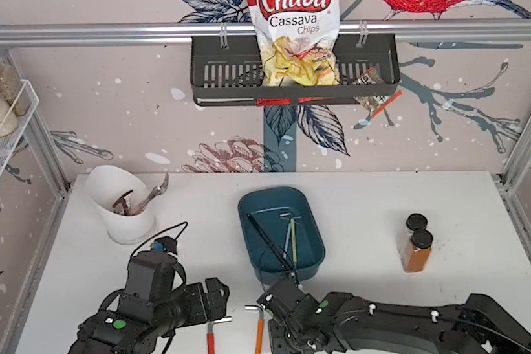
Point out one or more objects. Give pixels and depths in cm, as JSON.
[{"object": "thin black hex key", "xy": [283, 262], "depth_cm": 106.2}, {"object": "white ceramic utensil cup", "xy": [121, 196], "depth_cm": 104.9}]
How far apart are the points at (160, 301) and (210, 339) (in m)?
0.319
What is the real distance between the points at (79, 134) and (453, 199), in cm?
96.8
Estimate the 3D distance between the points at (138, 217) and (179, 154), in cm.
25.3
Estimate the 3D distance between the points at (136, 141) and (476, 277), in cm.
87.4
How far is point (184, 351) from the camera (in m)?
0.933
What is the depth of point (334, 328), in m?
0.655
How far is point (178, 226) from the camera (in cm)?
65.5
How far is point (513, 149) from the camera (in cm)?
120.8
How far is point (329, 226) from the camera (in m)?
1.133
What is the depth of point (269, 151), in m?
1.230
